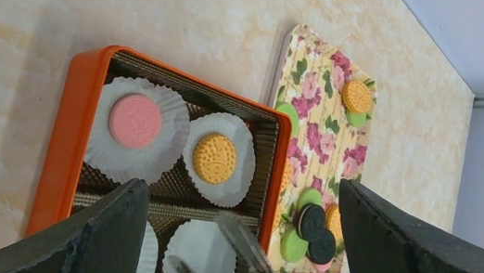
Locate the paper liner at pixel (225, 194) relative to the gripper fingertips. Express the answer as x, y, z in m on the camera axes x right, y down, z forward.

[-0.016, 0.040, 0.251]

